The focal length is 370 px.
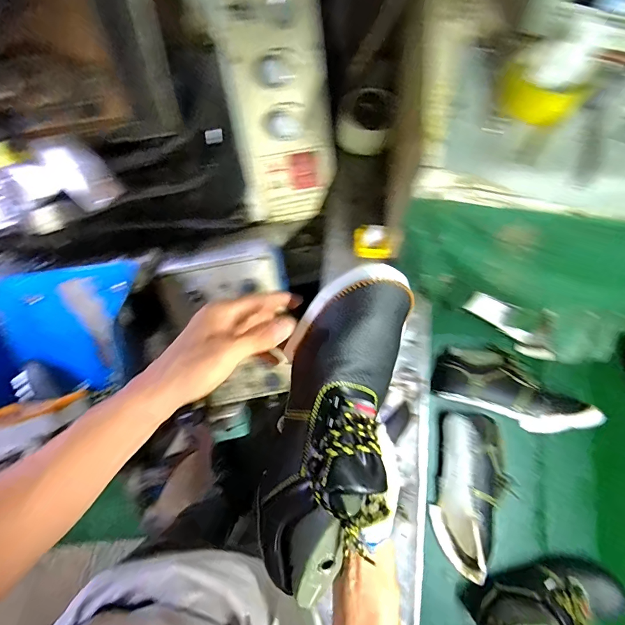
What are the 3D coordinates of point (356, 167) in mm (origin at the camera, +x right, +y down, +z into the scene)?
(103, -337, 871)

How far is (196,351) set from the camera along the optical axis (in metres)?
0.322

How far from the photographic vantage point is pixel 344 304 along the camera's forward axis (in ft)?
1.136

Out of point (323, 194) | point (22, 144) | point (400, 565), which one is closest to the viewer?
point (22, 144)

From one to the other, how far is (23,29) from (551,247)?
723 mm

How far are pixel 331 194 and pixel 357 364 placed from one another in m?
0.651

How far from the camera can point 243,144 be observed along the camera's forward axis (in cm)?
81.8

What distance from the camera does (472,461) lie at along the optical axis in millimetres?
712

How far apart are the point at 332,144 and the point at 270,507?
30.64 inches

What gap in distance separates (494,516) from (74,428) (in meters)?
0.747

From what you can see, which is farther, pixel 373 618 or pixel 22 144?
pixel 22 144

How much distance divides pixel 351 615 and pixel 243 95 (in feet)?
2.866

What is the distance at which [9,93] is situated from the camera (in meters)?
0.346

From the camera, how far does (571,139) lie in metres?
0.484

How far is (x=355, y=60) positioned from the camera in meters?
0.827

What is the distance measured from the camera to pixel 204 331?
12.94 inches

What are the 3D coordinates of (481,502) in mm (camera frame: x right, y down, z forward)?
(315, 356, 700)

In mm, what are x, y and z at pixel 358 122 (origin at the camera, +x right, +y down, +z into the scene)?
(103, -424, 836)

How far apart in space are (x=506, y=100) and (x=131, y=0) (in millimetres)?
478

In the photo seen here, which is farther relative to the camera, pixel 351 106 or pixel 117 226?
pixel 351 106

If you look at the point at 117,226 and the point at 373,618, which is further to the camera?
the point at 117,226

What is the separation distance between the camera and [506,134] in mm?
499

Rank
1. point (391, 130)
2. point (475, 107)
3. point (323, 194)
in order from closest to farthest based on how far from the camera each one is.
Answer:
point (475, 107) → point (391, 130) → point (323, 194)
